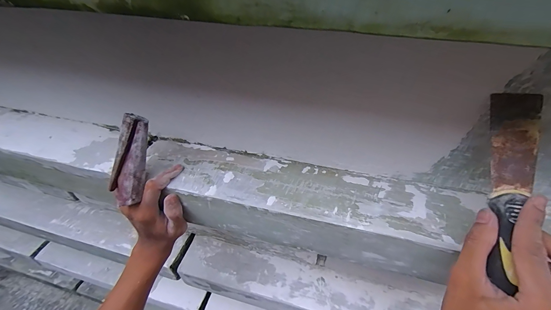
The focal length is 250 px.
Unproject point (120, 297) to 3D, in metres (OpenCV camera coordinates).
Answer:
(-0.207, 0.191, 0.334)

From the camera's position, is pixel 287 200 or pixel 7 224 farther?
pixel 7 224

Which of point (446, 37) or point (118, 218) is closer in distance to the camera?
point (446, 37)

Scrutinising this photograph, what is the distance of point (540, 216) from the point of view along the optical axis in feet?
0.636

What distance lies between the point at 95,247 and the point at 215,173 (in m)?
0.429

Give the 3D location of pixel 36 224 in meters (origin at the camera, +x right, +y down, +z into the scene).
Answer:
(-0.579, 0.168, 0.606)

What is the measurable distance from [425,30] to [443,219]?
23.1 cm

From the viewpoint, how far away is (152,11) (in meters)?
0.159

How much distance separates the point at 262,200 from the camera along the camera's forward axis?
0.300m

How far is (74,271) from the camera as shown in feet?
2.594

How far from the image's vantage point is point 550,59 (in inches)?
7.95

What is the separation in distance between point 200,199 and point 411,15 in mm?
280

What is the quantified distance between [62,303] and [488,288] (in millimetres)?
1921

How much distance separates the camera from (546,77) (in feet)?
0.693

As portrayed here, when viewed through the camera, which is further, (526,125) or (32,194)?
(32,194)

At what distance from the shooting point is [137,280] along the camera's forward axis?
341 mm

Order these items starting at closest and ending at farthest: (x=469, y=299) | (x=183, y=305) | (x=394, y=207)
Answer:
(x=469, y=299) < (x=394, y=207) < (x=183, y=305)

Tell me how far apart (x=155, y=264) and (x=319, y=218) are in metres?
0.248

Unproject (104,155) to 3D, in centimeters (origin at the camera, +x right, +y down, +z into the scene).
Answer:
(-25.3, 0.0, 36.9)

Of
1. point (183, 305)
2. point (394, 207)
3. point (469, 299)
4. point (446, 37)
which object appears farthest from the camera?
point (183, 305)

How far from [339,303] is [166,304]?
527 mm

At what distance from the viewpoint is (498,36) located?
0.121 meters

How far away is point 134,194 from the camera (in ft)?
1.002
